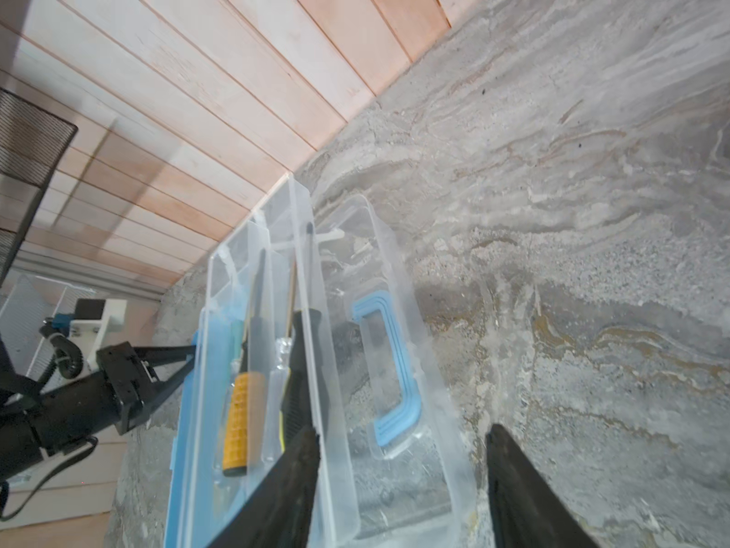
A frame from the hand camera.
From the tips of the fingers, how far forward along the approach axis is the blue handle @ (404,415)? 4.6 inches
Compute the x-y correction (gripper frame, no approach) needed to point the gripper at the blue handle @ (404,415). Right: 0.4 inches and down: 5.2 inches
